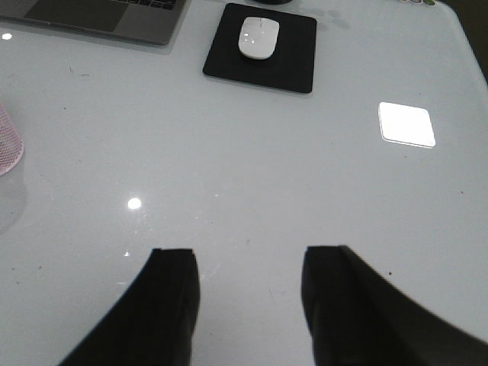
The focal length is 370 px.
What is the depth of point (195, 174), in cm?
44.2
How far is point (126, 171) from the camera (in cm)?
43.4
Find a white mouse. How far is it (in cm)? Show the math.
Location: (258, 36)
Opposite edges: (240, 33), (275, 42)
Size in the image = √((275 − 240)² + (42 − 33)²) = 36 px
True size ≈ 5.6 cm
Distance from the camera = focal length × true size / size in the image = 370 × 5.6 / 36 = 57.6 cm
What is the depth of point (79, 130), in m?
0.463
